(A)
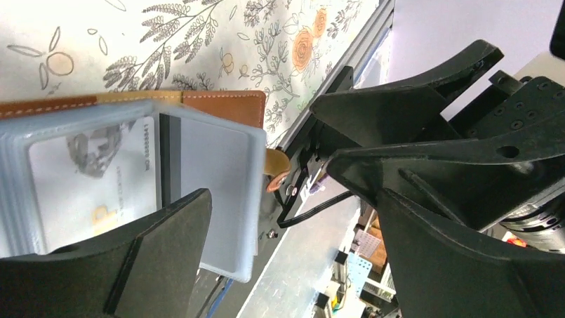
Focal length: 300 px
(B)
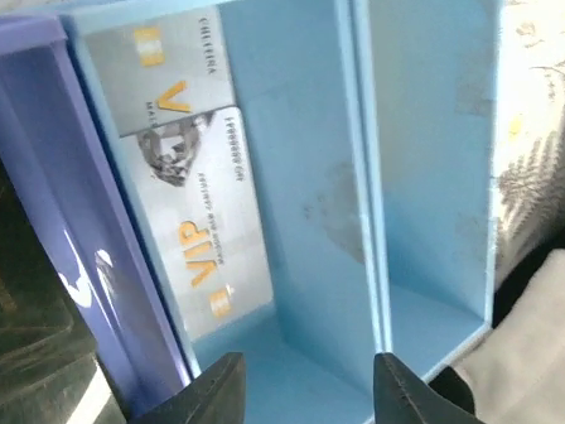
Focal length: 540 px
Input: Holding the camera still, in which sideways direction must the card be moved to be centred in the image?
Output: right
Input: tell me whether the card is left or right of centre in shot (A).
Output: left
